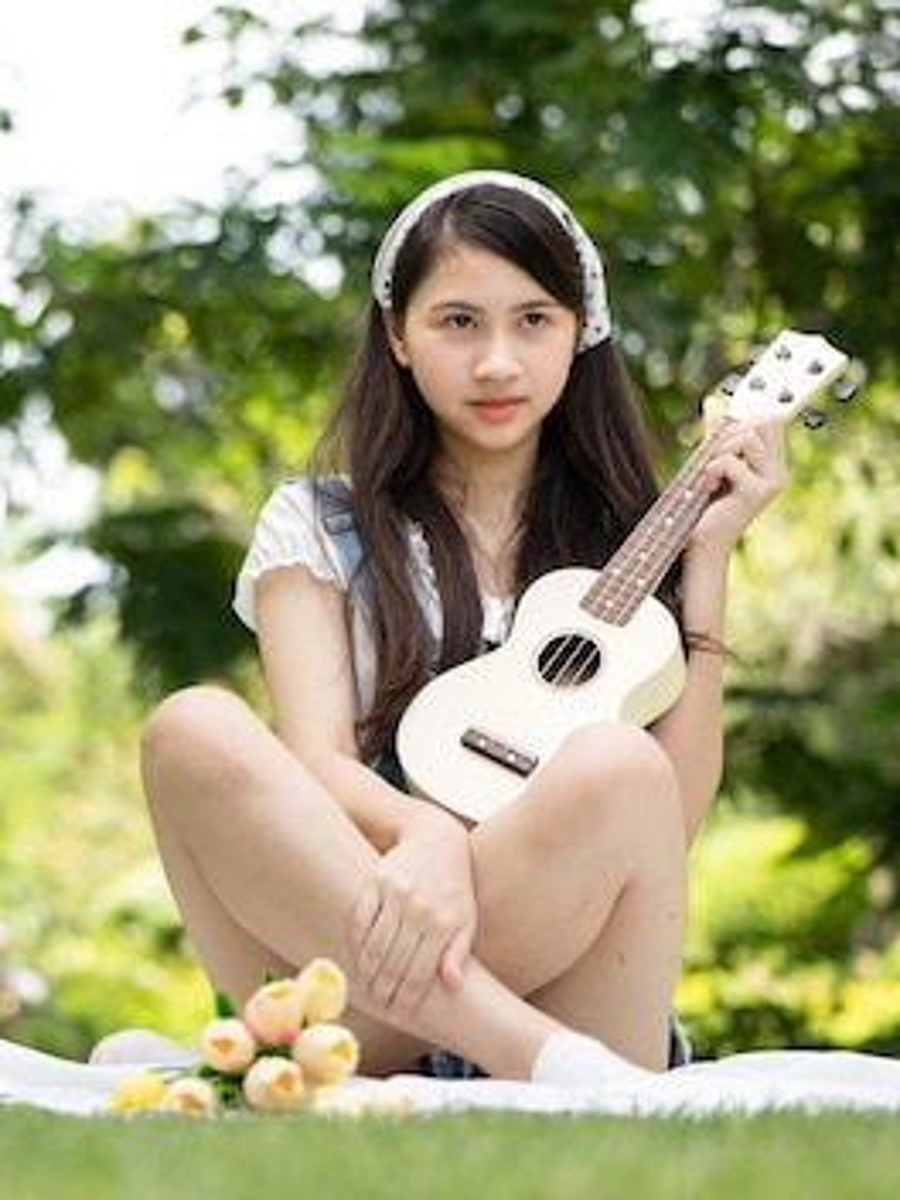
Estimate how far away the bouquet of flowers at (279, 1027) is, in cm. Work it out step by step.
Endpoints: (112, 1099), (413, 1102)
Actual span ≈ 30.2 cm
Apparent span = √((413 - 112)² + (1102 - 1099)²) = 301 px
Focal length ≈ 2770 px
Distance = focal length · actual span / apparent span = 2770 · 30.2 / 301 = 277.9 cm
